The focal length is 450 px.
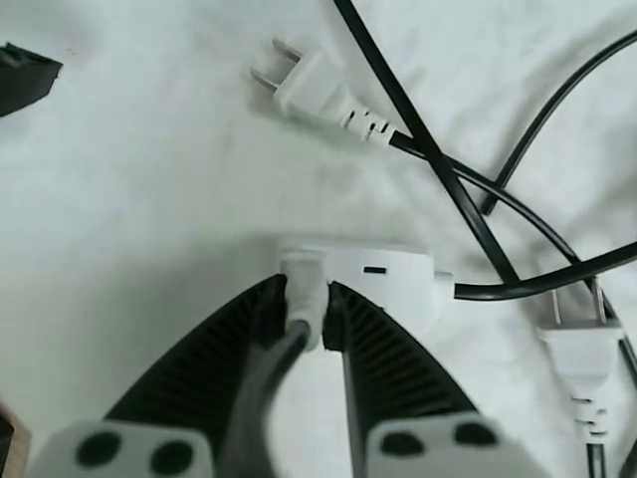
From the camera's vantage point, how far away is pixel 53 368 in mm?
159

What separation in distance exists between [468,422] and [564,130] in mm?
115

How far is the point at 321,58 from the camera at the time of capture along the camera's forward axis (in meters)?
0.154

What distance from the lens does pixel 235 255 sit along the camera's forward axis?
0.157m

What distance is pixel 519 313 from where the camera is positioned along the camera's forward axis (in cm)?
15.4

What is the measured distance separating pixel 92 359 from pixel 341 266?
94mm

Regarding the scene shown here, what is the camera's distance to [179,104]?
0.158m

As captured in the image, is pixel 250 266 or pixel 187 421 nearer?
pixel 187 421

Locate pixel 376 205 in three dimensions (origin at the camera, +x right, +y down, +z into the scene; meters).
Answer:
(0.022, -0.009, 0.155)

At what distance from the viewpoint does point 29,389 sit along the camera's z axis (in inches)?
6.30

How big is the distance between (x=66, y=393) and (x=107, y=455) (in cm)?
10.7

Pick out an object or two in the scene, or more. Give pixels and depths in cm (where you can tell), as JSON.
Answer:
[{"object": "counter", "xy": [150, 179], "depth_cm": 15.8}, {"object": "white held plug", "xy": [304, 300]}, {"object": "white socket block", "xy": [373, 280], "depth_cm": 14.5}]

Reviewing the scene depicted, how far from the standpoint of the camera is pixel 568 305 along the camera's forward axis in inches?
6.00

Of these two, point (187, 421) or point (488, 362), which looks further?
point (488, 362)

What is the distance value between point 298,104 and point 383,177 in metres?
0.039

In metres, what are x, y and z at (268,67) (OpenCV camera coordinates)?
(-0.015, -0.057, 0.157)

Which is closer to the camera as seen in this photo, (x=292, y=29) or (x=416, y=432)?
(x=416, y=432)

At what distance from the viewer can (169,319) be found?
0.518ft
